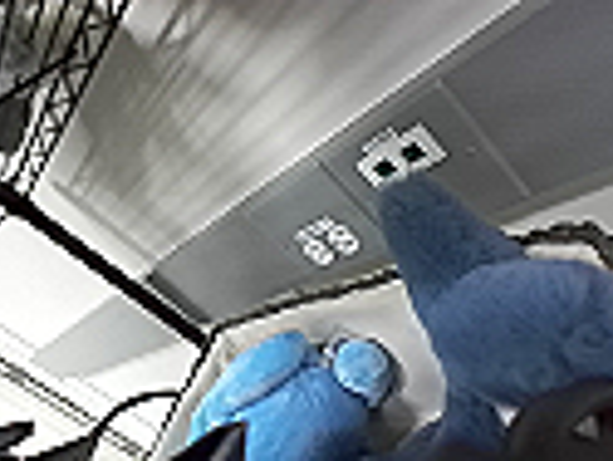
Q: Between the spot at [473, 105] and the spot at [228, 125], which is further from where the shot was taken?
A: Depth comparison of the spot at [228, 125] and the spot at [473, 105]: the farther is the spot at [228, 125].
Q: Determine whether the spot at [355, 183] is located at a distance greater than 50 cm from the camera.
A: No
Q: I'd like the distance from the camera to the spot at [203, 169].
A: The z-distance from the camera to the spot at [203, 169] is 50 cm.
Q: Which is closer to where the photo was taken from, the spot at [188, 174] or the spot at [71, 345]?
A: The spot at [188, 174] and the spot at [71, 345] differ in depth, and the closer of them is the spot at [188, 174].
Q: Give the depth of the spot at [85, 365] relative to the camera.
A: Along the camera's viewing axis, the spot at [85, 365] is 119 cm out.
